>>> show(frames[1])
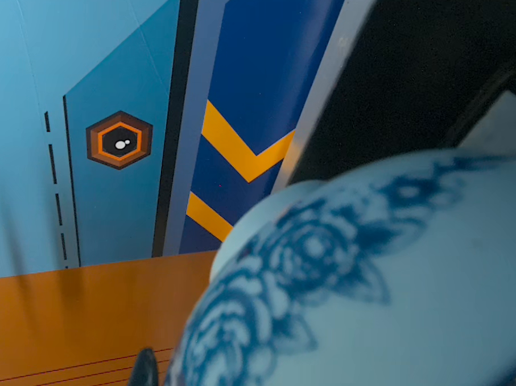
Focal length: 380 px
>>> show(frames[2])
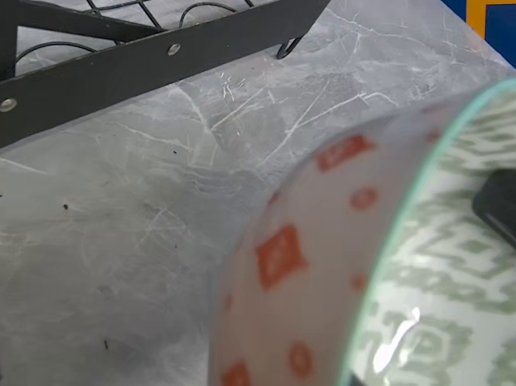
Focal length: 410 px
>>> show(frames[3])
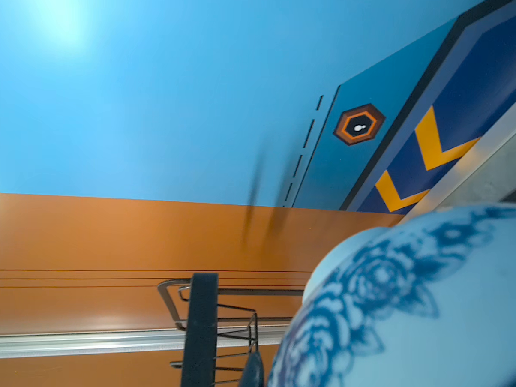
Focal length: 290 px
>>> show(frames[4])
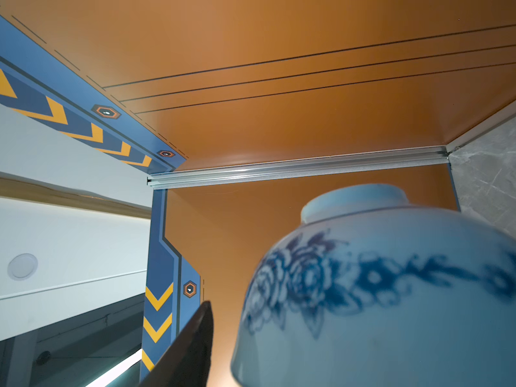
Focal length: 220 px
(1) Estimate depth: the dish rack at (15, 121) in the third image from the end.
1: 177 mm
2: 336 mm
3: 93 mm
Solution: 1
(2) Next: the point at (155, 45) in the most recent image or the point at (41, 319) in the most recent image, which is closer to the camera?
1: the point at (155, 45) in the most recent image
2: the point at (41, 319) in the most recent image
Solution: 1
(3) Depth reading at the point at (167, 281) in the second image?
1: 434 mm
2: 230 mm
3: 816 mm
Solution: 2
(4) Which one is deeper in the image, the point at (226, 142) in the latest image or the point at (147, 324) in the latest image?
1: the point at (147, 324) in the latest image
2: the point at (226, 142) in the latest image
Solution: 1
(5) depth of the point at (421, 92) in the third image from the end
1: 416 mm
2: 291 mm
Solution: 1
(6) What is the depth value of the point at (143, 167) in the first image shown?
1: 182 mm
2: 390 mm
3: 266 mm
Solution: 3
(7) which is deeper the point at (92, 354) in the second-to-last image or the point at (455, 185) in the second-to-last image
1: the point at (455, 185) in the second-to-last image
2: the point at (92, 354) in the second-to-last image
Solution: 2
